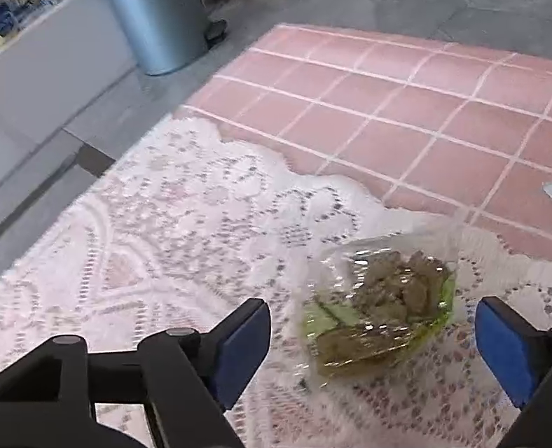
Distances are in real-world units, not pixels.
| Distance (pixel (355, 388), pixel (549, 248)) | 3.8 inches |
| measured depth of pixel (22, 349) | 10.5 inches |
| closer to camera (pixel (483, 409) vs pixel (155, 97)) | Pixel (483, 409) |
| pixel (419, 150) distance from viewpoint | 10.3 inches |
